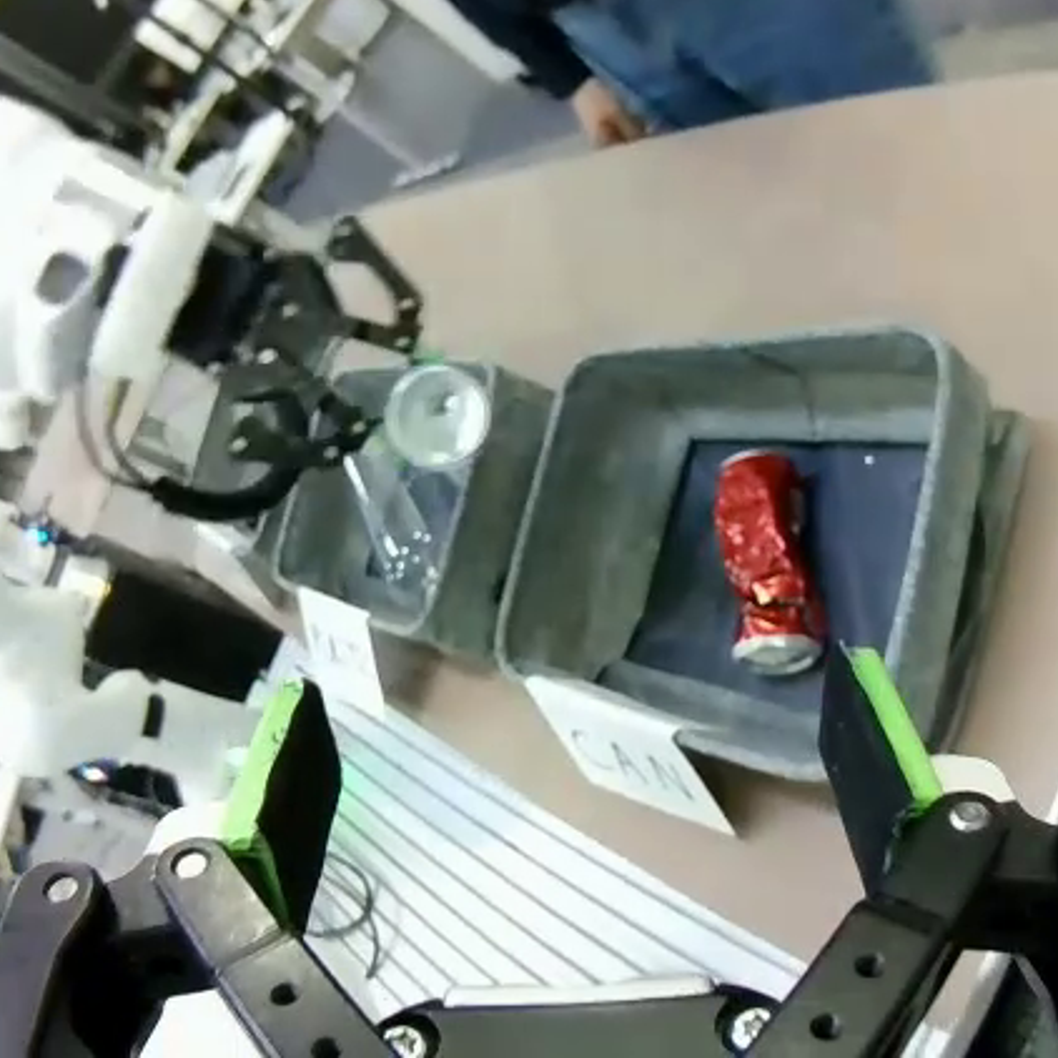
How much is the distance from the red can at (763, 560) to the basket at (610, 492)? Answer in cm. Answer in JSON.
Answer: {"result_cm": 15.3}
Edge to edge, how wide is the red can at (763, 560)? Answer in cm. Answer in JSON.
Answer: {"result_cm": 4.5}
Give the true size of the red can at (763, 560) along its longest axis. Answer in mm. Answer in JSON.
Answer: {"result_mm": 132}
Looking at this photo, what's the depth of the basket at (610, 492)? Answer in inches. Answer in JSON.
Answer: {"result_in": 24.8}
